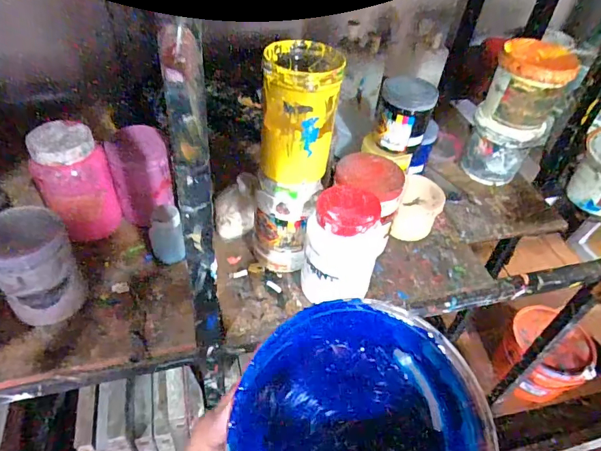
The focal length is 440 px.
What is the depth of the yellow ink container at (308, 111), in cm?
54.3
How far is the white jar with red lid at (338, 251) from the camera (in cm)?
60.5
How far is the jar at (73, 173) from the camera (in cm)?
64.6
